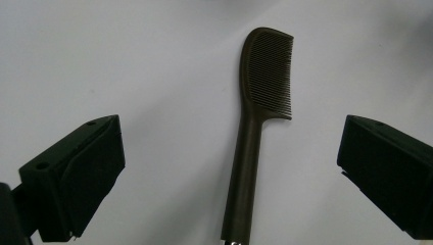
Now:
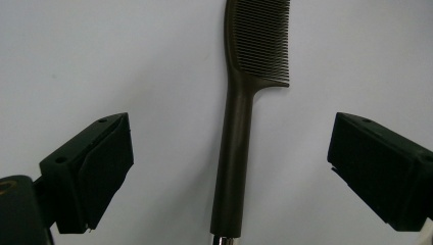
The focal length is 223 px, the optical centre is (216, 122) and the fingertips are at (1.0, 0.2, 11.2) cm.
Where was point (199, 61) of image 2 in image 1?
[217, 92]
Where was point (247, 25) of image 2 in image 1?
[259, 66]
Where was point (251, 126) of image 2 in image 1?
[259, 149]
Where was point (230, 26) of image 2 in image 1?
[245, 65]
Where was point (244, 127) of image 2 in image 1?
[255, 147]
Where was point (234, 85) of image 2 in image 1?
[247, 112]
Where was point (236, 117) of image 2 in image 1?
[248, 138]
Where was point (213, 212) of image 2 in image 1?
[225, 221]
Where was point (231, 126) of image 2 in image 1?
[243, 145]
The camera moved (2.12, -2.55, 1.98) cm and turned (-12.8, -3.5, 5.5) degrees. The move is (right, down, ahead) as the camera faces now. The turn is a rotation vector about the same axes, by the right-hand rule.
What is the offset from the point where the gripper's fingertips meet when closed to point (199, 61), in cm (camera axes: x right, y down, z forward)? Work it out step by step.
Same point in image 1: (217, 92)
Lens distortion: small
Without the rotation = (217, 92) rotated by (12.8, 3.5, -5.5) degrees = (226, 38)
Disparity in x = 226 - 199 = 27 px
Pixels from centre = 226 - 216 = 10 px
Depth = (focal length * move right - pixels from centre * move ahead) / disparity = (223 * 2.12 - 10 * 1.98) / 27 = (472.76 - 19.8) / 27 = 452.96 / 27 = 16.8 cm
Right of the camera = (x - centre x) * depth / focal length = (199 - 216) * 16.8 / 223 = -1.3 cm
Down from the camera = (y - centre y) * depth / focal length = (61 - 122) * 16.8 / 223 = -4.6 cm
From the fingertips = (right, down, depth) - fingertips = (-1.3, -4.6, 16.8) - (1.0, 0.2, 11.2) = (-2.3, -4.8, 5.6) cm
Would the fingertips close on that exact spot? no
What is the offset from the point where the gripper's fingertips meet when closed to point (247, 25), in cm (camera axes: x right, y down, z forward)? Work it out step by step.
Same point in image 1: (259, 66)
Lens distortion: small
Without the rotation = (259, 66) rotated by (12.8, 3.5, -5.5) degrees = (269, 3)
Disparity in x = 269 - 247 = 22 px
Pixels from centre = 269 - 216 = 53 px
Depth = (focal length * move right - pixels from centre * move ahead) / disparity = (223 * 2.12 - 53 * 1.98) / 22 = (472.76 - 104.94) / 22 = 367.82 / 22 = 16.7 cm
Right of the camera: about 2.4 cm
Down from the camera: about -7.4 cm
From the fingertips = (right, down, depth) - fingertips = (2.4, -7.4, 16.7) - (1.0, 0.2, 11.2) = (1.4, -7.6, 5.5) cm
Would the fingertips close on that exact spot? no
